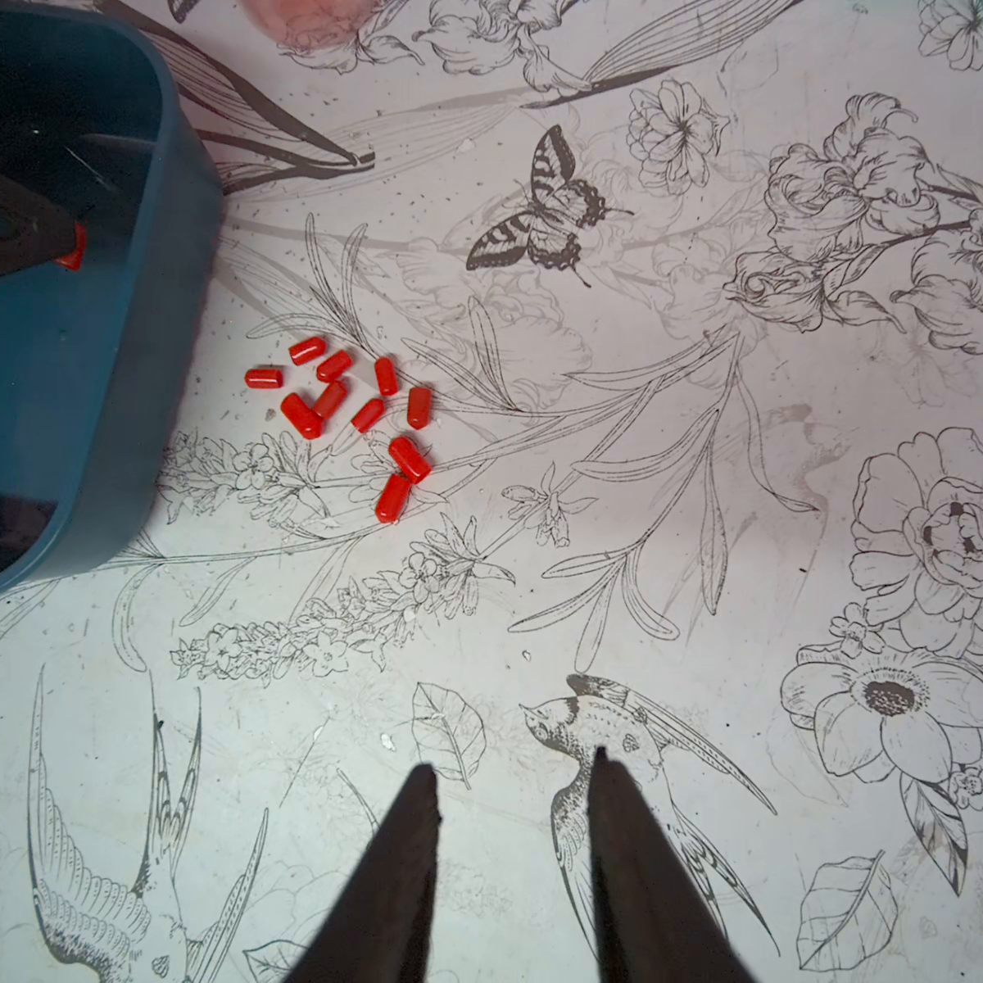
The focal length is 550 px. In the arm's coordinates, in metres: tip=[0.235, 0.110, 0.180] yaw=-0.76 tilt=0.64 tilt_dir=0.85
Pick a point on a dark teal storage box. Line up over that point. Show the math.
Dark teal storage box: pixel (144, 324)
Spot straight below the gripper: (529, 663)
Error right in the picture ≈ -0.168 m
Error up in the picture ≈ 0.138 m
Picture right, in the arm's axes = (cos(yaw), sin(yaw)) = (cos(-0.76), sin(-0.76)) = (0.725, -0.689)
Picture up, in the arm's axes = (-sin(yaw), cos(yaw)) = (0.689, 0.725)
Move = error right × picture right + error up × picture up = -0.168 × (0.725, -0.689) + 0.138 × (0.689, 0.725) = (-0.027, 0.216) m
Target = tip + move = (0.235, 0.110) + (-0.027, 0.216) = (0.208, 0.326) m
Length of the move = √((-0.027)² + 0.216²) = 0.218 m
Already lined up (within 0.02 m)? 0.218 ≥ 0.02, so no
